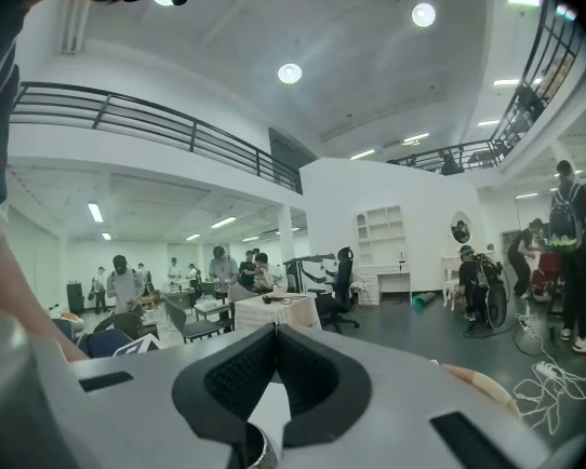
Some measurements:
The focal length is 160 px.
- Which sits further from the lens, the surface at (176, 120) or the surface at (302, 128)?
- The surface at (302, 128)
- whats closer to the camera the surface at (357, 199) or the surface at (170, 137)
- The surface at (170, 137)
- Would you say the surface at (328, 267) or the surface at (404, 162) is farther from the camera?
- The surface at (404, 162)
